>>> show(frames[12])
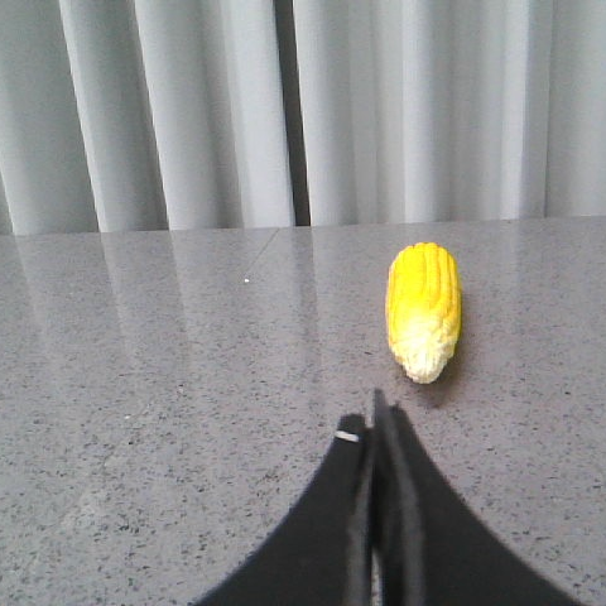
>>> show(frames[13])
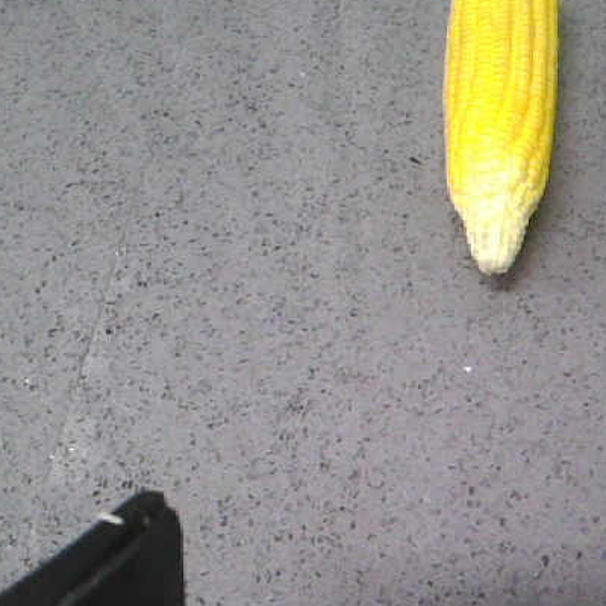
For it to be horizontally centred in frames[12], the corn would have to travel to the left.
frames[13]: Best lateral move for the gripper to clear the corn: left.
